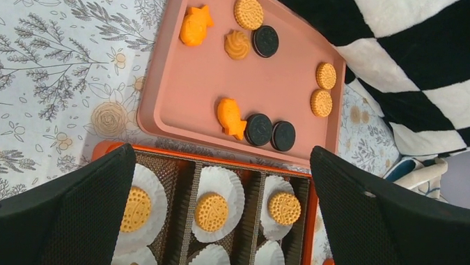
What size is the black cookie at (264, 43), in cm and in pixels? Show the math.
True span ~ 4.7 cm
Opposite edges: (264, 25), (264, 57)
Span in the image = 57 - 25 = 32 px
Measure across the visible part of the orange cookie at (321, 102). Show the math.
True span ~ 4.7 cm
Opposite edges: (321, 89), (321, 116)
Span in the image = 116 - 89 = 27 px
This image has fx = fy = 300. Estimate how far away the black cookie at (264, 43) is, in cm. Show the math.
Depth = focal length * true span / span in the image = 300 * 4.7 / 32 = 44.1 cm
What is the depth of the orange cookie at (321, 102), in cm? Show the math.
Depth = focal length * true span / span in the image = 300 * 4.7 / 27 = 52.2 cm
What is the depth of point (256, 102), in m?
0.442
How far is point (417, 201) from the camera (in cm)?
7.9
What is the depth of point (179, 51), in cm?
37.3
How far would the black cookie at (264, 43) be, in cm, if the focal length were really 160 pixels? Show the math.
Depth = focal length * true span / span in the image = 160 * 4.7 / 32 = 23.5 cm
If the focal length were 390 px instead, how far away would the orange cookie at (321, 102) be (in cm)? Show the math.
Depth = focal length * true span / span in the image = 390 * 4.7 / 27 = 67.9 cm
